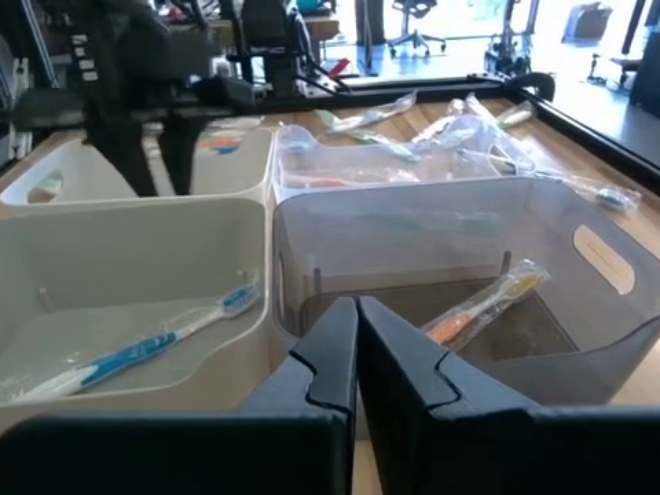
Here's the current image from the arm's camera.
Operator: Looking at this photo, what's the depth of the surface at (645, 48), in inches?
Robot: It's about 117.7in away.
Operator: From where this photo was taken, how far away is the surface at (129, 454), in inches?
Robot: About 1.4in.
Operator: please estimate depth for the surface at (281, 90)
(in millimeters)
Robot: That's 700mm.
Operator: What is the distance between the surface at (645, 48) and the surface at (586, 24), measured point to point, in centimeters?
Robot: That's roughly 75.9cm.
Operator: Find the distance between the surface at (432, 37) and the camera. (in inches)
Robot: Approximately 150.5in.
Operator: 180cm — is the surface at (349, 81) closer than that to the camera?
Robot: Yes
